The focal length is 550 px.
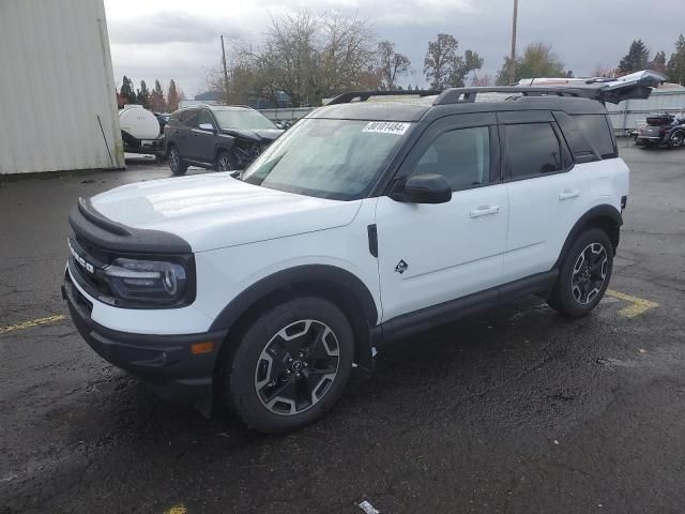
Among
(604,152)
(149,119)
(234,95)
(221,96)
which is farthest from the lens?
(221,96)

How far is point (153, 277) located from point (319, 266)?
0.83 meters

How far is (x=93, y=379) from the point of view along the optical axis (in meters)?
3.63

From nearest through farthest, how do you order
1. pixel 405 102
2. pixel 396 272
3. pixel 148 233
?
pixel 148 233 → pixel 396 272 → pixel 405 102

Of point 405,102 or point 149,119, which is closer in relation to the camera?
point 405,102

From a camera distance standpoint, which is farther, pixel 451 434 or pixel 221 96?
pixel 221 96

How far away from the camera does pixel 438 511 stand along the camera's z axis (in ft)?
8.19

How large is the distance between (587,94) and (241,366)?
13.2ft

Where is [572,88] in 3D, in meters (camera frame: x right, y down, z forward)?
(2.03, -1.49, 4.88)

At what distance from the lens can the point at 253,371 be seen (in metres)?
2.82

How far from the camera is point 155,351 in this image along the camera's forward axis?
2.56 meters

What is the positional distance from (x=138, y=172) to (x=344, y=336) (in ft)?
46.0

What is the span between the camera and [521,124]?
4055mm

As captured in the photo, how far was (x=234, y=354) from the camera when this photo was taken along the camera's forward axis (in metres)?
2.77

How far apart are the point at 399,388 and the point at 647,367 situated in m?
1.79

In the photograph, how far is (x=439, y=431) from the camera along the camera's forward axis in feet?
10.2

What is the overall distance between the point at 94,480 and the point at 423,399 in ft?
6.17

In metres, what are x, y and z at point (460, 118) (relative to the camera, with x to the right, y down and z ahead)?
(0.78, -0.91, 3.64)

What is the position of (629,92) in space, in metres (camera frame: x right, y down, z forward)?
(2.77, -1.59, 5.33)

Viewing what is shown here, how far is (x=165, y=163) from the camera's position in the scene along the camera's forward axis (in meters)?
19.0

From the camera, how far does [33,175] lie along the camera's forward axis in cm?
1407

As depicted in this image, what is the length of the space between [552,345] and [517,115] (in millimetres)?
1770

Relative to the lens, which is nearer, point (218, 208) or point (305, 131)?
point (218, 208)
